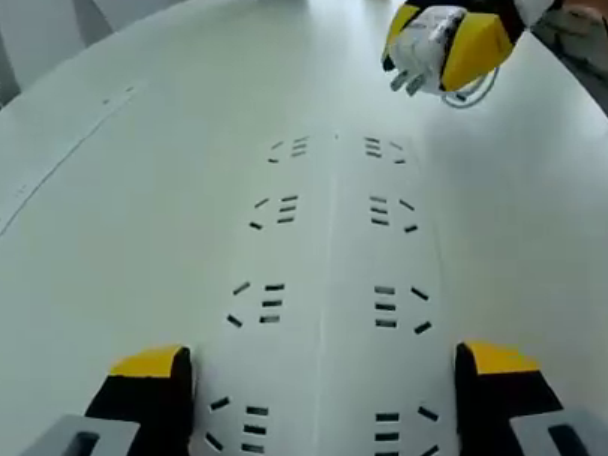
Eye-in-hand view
Q1. So how much further back is the white bench at pixel (x=93, y=173) than the white charger at pixel (x=423, y=38), then?
A1. 8.9 cm

Q2. Is the surface at (x=150, y=282) more in the foreground than the power strip at pixel (x=325, y=278)?
A2. nope

Q3. Next, the distance between the surface at (x=174, y=123) and the white bench at pixel (x=93, y=173).
A3. 8.6 cm

